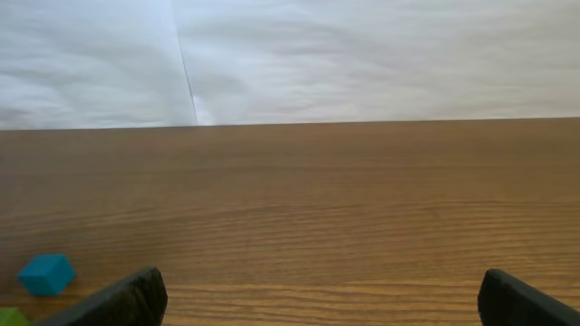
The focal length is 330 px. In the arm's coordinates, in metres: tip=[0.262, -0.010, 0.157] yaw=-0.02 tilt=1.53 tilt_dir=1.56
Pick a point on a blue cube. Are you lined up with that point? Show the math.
Blue cube: pixel (45, 272)
Going straight down, the gripper lands: below the image
Error right in the image ≈ -0.257 m
Error up in the image ≈ 0.139 m
Image right, in the arm's axes = (cos(yaw), sin(yaw)) = (cos(-0.02), sin(-0.02)) = (1.000, -0.020)
Image up, in the arm's axes = (-sin(yaw), cos(yaw)) = (0.020, 1.000)
Move = error right · image right + error up · image up = -0.257 · (1.000, -0.020) + 0.139 · (0.020, 1.000) = (-0.254, 0.144) m
New position = tip + move = (0.262, -0.010) + (-0.254, 0.144) = (0.008, 0.134) m
Distance to move = √((-0.254)² + 0.144²) = 0.292 m
Lined up (within 0.02 m)? 0.292 ≥ 0.02, so no
